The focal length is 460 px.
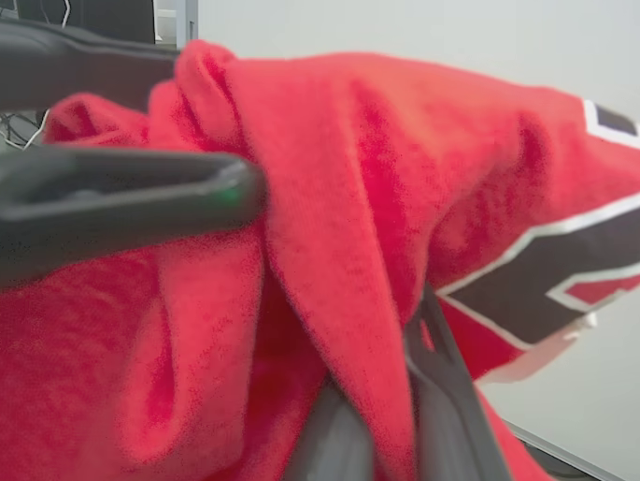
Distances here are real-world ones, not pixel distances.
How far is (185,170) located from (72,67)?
0.040 metres

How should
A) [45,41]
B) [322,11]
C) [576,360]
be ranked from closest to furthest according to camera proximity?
[45,41], [576,360], [322,11]

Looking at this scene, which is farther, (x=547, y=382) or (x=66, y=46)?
(x=547, y=382)

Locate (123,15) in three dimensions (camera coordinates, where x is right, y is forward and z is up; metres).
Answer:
(-0.686, 1.779, 0.795)

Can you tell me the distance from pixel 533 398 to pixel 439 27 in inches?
19.65

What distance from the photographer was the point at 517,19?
464mm

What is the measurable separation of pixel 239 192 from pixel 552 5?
50.0 centimetres

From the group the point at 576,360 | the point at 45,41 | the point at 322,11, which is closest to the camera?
the point at 45,41

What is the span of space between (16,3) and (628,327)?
5.729ft

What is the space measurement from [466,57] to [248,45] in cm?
33.2

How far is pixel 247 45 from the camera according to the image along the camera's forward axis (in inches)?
27.45

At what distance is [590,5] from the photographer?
41.8cm

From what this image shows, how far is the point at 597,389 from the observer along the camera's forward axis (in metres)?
0.530

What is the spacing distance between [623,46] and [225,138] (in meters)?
0.489

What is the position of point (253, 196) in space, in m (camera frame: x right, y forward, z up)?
(-0.010, 0.073, 0.007)

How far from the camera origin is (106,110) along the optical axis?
9.1 cm

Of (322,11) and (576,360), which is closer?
(576,360)

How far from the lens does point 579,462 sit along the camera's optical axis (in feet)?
1.900

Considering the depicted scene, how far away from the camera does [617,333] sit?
494 mm

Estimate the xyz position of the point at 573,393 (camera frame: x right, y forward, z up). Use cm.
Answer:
(33.6, 55.2, -20.5)

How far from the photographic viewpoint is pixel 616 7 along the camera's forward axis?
0.404 metres

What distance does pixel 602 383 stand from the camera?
1.719ft
